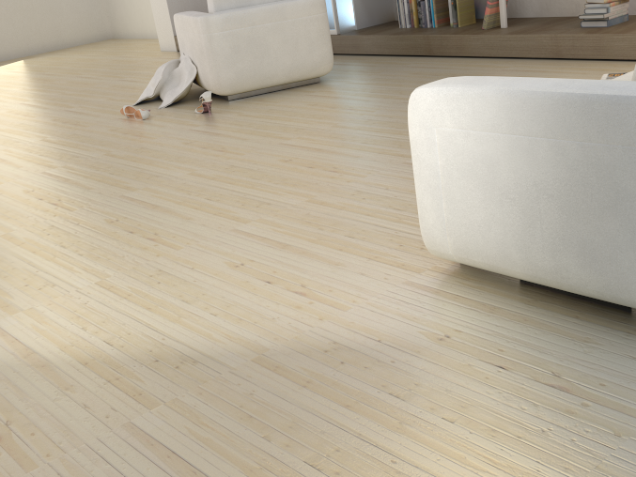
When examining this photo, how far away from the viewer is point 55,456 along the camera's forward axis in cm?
182

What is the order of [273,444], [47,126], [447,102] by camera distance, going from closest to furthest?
[273,444]
[447,102]
[47,126]

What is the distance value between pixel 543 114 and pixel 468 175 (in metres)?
0.30

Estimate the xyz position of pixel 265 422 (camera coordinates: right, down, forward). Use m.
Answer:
(-0.11, 0.40, 1.82)

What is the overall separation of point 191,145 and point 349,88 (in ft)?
4.43

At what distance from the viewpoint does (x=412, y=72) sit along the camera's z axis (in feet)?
18.5

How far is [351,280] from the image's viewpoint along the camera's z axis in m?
2.47

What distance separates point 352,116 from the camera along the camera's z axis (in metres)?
4.61

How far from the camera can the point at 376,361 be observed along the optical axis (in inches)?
78.2

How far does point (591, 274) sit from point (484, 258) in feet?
1.09

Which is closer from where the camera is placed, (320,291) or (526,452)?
(526,452)

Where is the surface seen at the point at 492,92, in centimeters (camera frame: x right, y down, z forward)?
(42, -35, 199)

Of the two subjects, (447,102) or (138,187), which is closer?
(447,102)

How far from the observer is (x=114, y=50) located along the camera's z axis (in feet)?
33.1

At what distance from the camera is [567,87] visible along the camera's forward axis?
1.85 m

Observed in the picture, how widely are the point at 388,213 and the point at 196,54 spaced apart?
3087 millimetres

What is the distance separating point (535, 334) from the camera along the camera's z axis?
6.52 feet

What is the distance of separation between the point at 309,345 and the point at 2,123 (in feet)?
15.6

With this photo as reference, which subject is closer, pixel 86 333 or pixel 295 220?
pixel 86 333

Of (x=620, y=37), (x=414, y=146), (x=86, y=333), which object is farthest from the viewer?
(x=620, y=37)

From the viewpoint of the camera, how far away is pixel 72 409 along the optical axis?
78.7 inches

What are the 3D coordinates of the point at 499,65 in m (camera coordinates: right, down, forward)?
(1.19, -1.14, 5.44)

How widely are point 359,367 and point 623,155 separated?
0.77m
